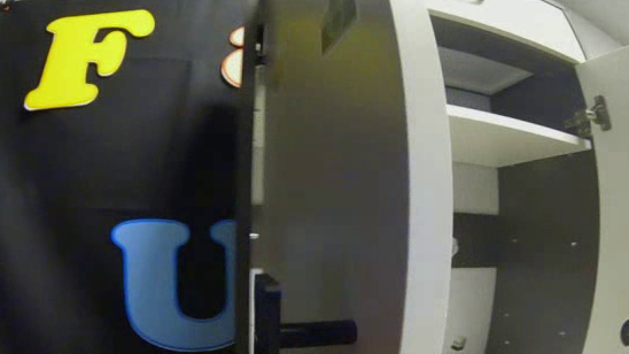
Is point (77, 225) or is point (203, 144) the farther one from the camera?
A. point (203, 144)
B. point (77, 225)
A
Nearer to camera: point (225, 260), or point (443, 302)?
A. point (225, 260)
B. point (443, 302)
B
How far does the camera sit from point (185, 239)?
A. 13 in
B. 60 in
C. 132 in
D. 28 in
D
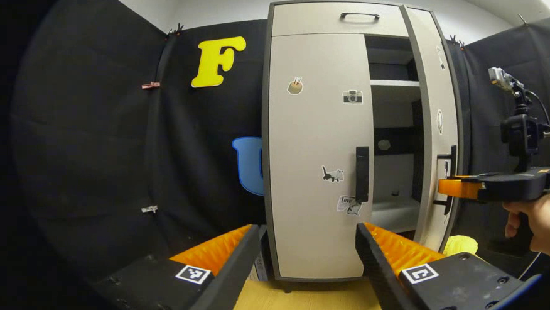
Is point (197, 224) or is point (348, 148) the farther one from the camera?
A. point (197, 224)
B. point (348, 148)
A
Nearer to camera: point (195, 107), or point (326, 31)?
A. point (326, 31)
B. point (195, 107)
A
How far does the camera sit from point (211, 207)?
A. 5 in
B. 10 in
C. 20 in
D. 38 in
D
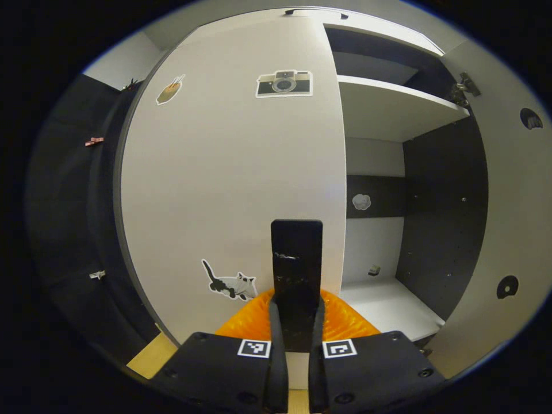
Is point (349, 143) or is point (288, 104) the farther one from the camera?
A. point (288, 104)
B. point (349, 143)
B
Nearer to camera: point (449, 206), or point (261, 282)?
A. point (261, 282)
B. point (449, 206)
A
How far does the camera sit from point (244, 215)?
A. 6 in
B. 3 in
A
